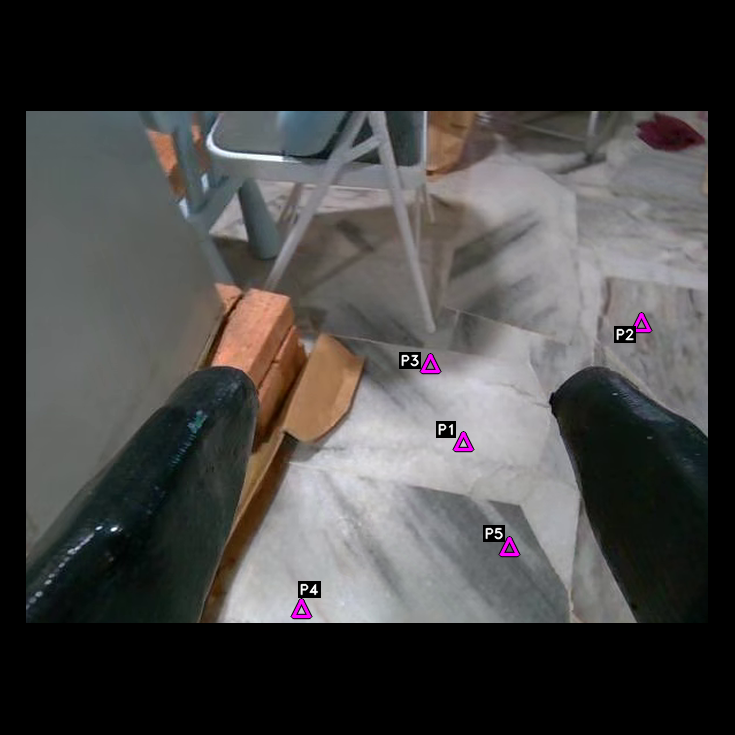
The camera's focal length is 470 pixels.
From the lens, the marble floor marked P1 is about 90 cm away.
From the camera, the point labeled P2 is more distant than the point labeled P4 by 31 cm.
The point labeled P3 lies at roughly 100 cm from the camera.
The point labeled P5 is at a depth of 79 cm.
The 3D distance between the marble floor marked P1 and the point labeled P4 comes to 41 cm.
